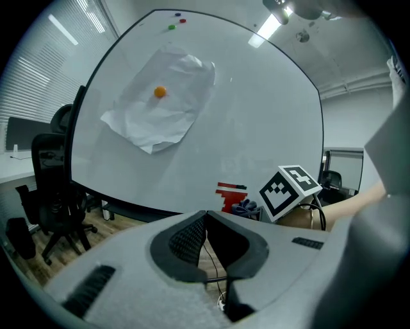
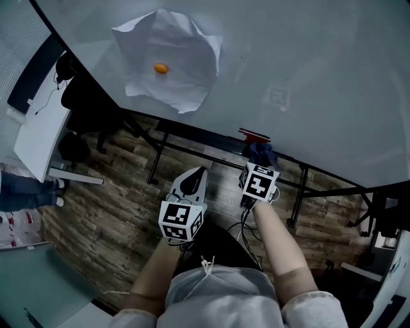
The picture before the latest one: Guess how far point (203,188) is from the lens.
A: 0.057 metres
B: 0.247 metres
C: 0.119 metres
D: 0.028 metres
B
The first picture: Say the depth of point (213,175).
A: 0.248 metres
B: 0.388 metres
A
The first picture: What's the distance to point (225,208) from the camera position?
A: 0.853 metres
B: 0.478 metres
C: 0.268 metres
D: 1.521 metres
C
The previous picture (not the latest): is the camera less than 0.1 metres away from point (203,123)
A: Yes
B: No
B
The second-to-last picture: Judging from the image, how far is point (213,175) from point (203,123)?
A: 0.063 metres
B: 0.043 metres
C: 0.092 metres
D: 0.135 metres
D
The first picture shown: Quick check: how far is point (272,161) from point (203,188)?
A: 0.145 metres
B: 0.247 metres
B
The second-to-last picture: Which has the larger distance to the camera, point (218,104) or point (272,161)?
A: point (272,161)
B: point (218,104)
A
